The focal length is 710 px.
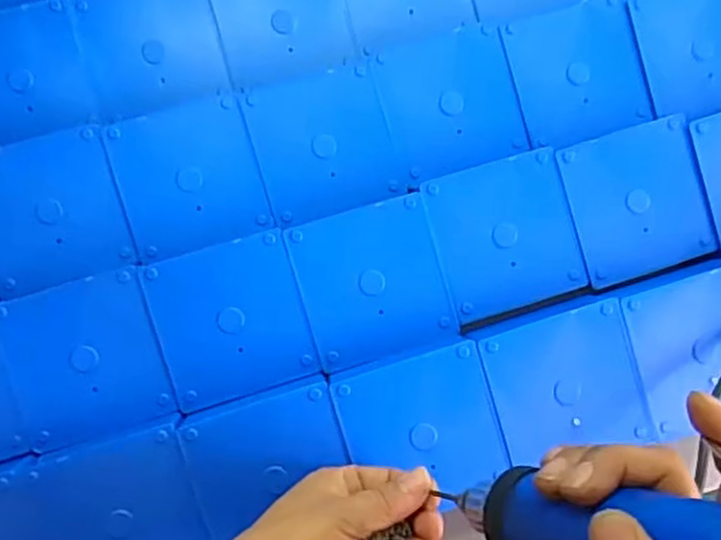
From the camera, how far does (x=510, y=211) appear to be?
450 millimetres

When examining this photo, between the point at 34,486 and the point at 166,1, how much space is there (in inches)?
12.57

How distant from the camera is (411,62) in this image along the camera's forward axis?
47.7 centimetres

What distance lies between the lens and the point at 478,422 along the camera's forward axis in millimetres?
417

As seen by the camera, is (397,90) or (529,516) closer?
(529,516)

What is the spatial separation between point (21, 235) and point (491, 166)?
302 mm

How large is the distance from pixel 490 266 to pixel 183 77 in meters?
0.244

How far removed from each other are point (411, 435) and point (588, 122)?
0.245 m

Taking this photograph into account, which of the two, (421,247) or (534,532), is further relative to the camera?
(421,247)

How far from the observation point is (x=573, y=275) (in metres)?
0.455

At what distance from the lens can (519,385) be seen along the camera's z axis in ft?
1.375

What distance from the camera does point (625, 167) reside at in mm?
455

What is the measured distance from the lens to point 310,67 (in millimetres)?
499

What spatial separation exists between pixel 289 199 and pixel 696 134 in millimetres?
268

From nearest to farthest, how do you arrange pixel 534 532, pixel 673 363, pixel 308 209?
1. pixel 534 532
2. pixel 673 363
3. pixel 308 209

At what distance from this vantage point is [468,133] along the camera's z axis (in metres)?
0.480

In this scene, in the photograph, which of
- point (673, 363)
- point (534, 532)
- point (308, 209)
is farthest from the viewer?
point (308, 209)

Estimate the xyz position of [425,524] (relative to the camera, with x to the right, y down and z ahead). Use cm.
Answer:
(3.3, 13.0, 36.0)

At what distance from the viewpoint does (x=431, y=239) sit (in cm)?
44.5

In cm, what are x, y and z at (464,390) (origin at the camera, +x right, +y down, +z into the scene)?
(6.1, 7.2, 41.7)

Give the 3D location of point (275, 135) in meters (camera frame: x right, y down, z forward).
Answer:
(-0.056, -0.088, 0.465)

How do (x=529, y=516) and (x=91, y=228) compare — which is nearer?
(x=529, y=516)

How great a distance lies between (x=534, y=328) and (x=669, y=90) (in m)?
0.204
